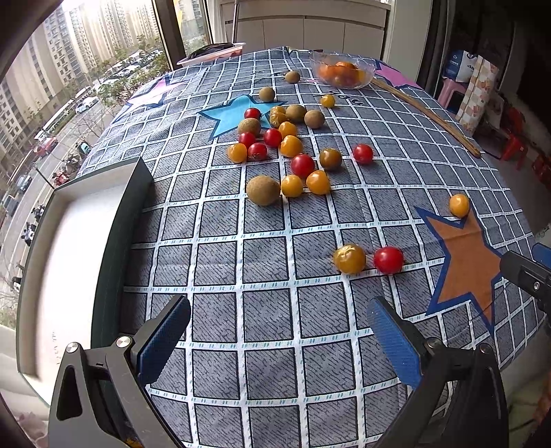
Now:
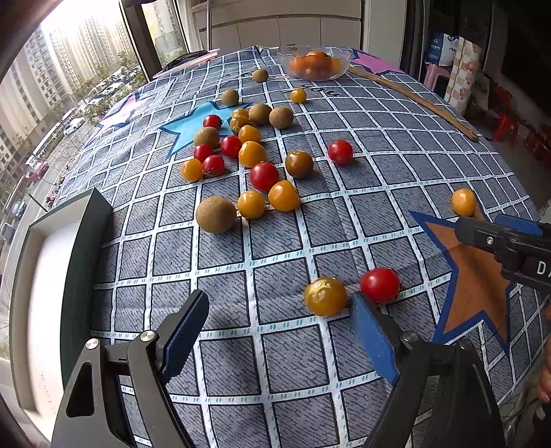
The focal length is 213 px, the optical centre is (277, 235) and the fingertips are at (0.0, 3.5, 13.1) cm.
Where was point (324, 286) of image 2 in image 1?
[351, 248]
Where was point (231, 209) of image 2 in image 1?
[277, 187]
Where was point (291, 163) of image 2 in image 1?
[324, 158]
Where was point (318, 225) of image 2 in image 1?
[344, 207]
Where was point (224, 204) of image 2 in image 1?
[272, 182]
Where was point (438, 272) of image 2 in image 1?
[434, 255]
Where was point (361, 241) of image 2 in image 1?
[376, 223]
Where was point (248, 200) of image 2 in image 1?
[290, 182]
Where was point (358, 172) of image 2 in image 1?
[376, 171]
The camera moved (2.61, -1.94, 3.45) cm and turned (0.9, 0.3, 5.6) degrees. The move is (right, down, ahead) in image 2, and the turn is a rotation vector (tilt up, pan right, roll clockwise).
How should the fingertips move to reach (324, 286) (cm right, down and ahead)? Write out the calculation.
Same point in image 1: (351, 248)
Lens distortion: small
Corrected for the turn = (351, 248) rotated by (-0.9, -0.3, -5.6) degrees = (351, 244)
Disparity in y = 244 - 286 = -42 px
Pixels from centre = 244 - 235 = 9 px
Depth = (focal length * move down - pixels from centre * move ahead) / disparity = (213 * (-1.94) - 9 * 3.45) / (-42) = (-413.22 - 31.05) / (-42) = -444.27 / (-42) = 10.6 cm
Right of the camera = (x - centre x) * depth / focal length = (324 - 277) * 10.6 / 213 = 2.3 cm
Down from the camera = (y - centre y) * depth / focal length = (286 - 235) * 10.6 / 213 = 2.5 cm
From the fingertips = (right, down, depth) - fingertips = (2.3, 2.5, 10.6) - (0.0, 3.5, 13.1) = (2.3, -1.0, -2.5) cm
Between the fingers? maybe
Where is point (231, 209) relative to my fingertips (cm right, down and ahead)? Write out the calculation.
Same point in image 1: (277, 187)
Lens distortion: small
Corrected for the turn = (277, 187) rotated by (-0.9, -0.3, -5.6) degrees = (271, 191)
Disparity in x = 271 - 231 = 40 px
Pixels from centre = 271 - 277 = -6 px
Depth = (focal length * move right - pixels from centre * move ahead) / disparity = (213 * 2.61 - (-6) * 3.45) / 40 = (555.93 - (-20.7)) / 40 = 576.63 / 40 = 14.4 cm
Right of the camera = (x - centre x) * depth / focal length = (231 - 277) * 14.4 / 213 = -3.1 cm
Down from the camera = (y - centre y) * depth / focal length = (209 - 235) * 14.4 / 213 = -1.8 cm
From the fingertips = (right, down, depth) - fingertips = (-3.1, -1.8, 14.4) - (0.0, 3.5, 13.1) = (-3.1, -5.3, 1.3) cm
Between the fingers? no
